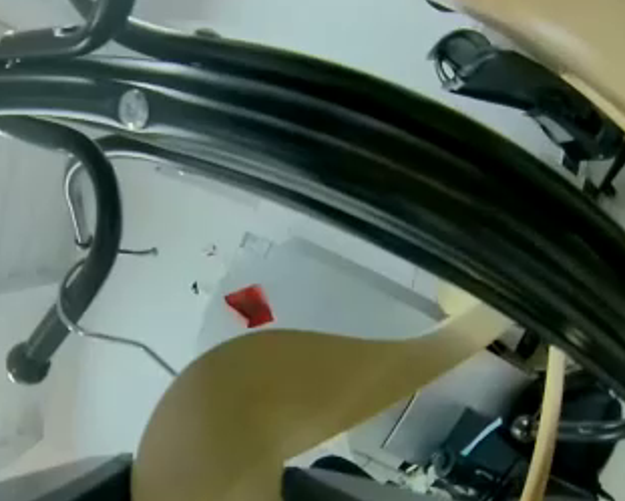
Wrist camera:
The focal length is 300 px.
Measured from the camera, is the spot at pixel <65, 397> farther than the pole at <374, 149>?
Yes
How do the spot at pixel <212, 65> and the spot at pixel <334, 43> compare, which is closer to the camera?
The nearer one is the spot at pixel <212, 65>.
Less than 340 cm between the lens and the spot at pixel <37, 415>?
Yes
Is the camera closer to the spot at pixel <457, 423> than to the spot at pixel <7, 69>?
No
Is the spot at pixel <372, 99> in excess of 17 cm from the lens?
No
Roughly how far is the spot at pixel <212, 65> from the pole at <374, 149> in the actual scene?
I get 5.7 cm.
